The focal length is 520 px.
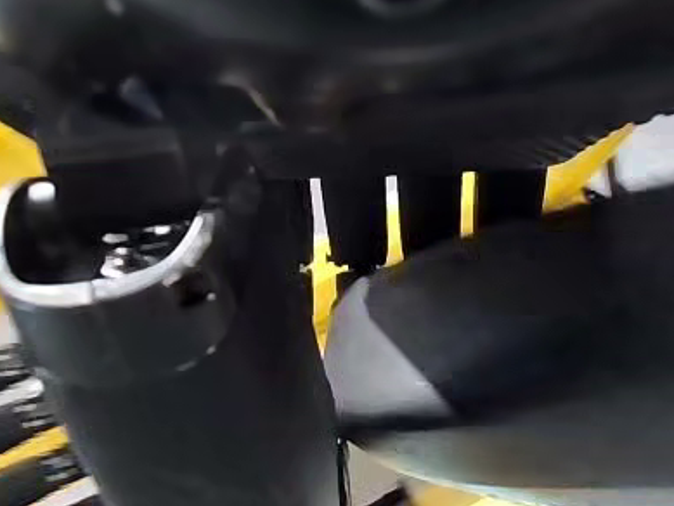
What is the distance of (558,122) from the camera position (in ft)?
0.188

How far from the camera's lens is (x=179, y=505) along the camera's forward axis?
7.4 cm

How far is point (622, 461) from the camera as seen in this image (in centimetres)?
7.2

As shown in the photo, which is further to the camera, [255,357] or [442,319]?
[442,319]

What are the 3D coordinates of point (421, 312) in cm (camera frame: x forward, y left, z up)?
(10.1, -1.7, -1.2)

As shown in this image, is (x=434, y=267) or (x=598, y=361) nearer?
(x=598, y=361)

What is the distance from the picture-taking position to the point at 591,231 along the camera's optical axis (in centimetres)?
9.1

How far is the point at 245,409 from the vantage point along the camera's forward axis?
6.7cm

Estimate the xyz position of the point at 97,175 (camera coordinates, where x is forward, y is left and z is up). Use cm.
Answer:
(6.1, 2.7, 0.8)

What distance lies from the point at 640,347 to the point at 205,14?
0.070 m

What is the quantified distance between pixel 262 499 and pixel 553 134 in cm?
6.5

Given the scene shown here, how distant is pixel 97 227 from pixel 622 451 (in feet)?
0.254

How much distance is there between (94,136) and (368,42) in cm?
3.1

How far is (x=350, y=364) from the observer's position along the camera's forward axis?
4.15 inches

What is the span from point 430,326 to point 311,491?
37 mm

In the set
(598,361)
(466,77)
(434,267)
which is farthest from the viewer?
(434,267)

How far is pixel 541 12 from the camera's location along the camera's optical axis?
1.93 inches

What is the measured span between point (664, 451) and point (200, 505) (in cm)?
6.8

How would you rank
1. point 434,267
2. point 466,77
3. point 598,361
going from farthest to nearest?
point 434,267 > point 598,361 > point 466,77

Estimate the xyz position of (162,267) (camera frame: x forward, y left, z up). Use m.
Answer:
(0.055, 0.018, -0.002)

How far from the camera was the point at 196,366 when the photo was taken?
0.199 ft

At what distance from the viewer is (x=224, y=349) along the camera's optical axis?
62 millimetres

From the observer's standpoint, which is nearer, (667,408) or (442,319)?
(667,408)
